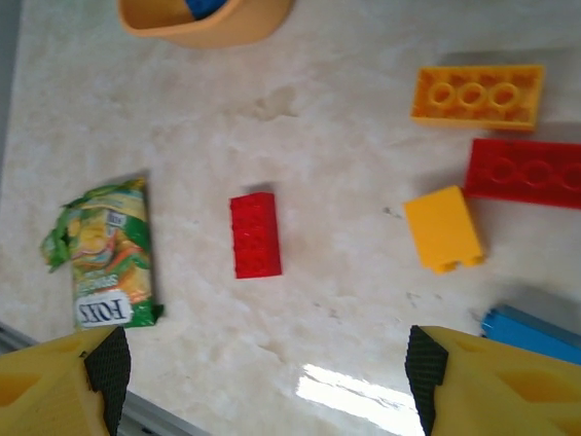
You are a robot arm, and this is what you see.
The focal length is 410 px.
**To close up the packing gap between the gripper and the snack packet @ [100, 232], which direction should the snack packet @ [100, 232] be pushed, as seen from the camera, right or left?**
right

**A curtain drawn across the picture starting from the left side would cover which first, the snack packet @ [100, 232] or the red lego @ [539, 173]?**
the snack packet

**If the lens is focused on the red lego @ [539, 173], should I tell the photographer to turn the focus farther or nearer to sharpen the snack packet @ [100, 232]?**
farther

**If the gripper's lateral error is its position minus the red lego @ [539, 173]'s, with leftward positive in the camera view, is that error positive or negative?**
positive

